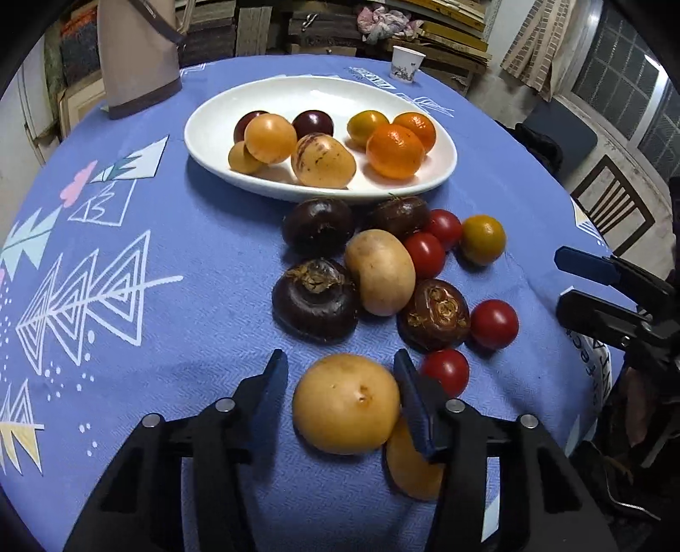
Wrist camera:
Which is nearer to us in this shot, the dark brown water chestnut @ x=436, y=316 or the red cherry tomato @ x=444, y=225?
The dark brown water chestnut.
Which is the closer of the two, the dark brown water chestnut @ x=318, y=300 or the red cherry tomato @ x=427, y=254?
The dark brown water chestnut.
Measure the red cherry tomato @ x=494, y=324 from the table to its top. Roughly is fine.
1 inch.
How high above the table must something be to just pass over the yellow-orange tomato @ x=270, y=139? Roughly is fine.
2 inches.
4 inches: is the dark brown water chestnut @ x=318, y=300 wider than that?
No.
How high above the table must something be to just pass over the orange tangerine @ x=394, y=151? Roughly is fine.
2 inches.
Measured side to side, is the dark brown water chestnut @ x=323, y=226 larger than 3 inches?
No.
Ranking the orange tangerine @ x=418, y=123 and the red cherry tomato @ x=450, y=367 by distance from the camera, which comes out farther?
The orange tangerine.
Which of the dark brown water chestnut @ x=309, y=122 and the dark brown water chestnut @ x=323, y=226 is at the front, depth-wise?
The dark brown water chestnut @ x=323, y=226.
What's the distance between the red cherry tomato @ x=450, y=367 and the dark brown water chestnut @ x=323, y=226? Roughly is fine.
4 inches.
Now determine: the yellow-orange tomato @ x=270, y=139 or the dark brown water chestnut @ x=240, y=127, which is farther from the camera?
The dark brown water chestnut.
